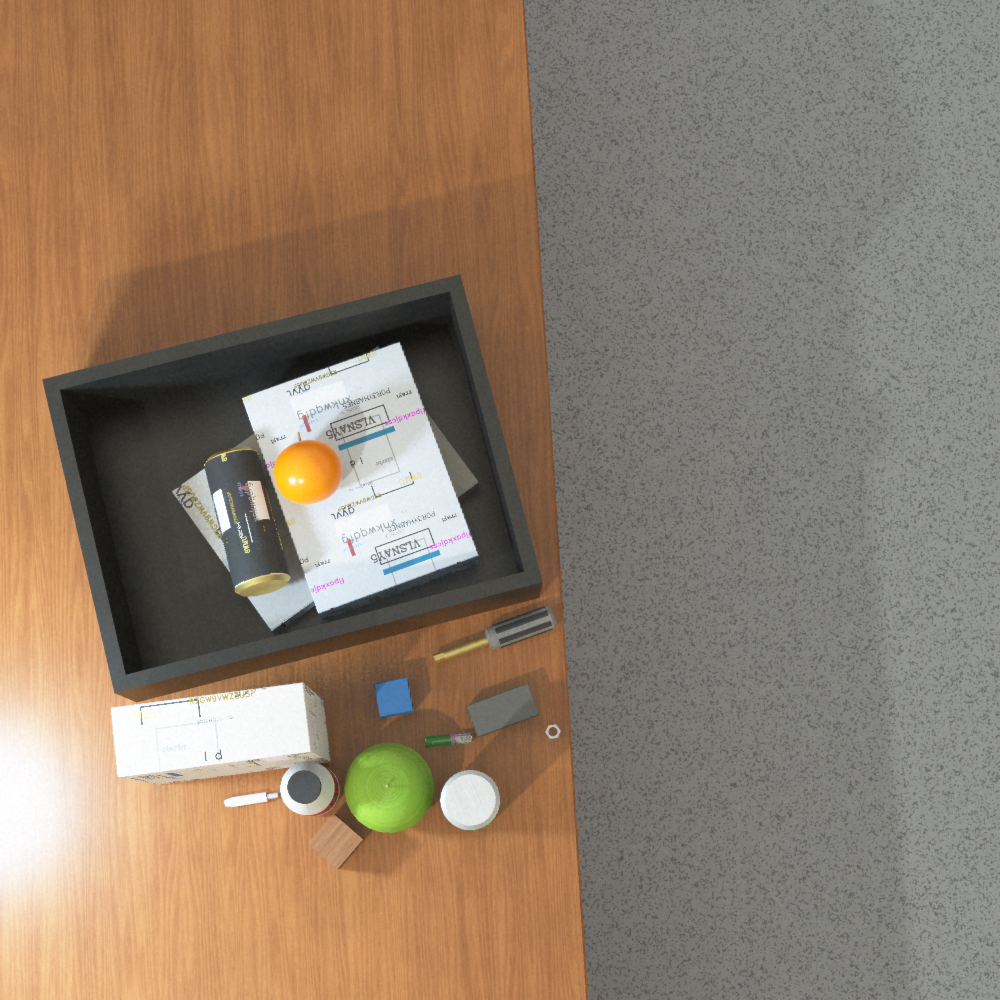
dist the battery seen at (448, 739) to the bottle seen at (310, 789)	0.5 ft
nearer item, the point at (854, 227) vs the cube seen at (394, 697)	The cube seen at (394, 697)
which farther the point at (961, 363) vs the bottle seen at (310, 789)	The point at (961, 363)
